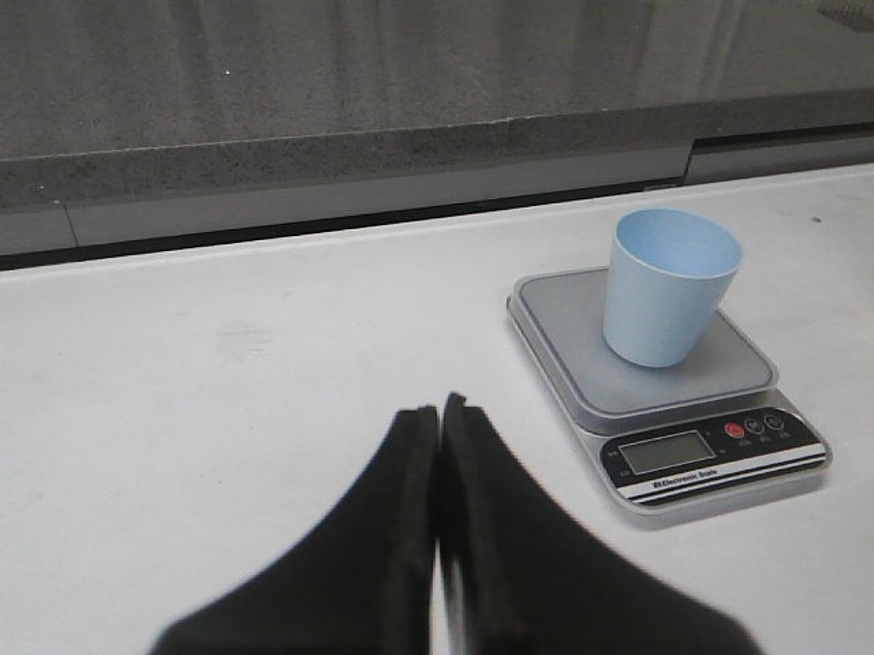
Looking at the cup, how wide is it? 64 mm
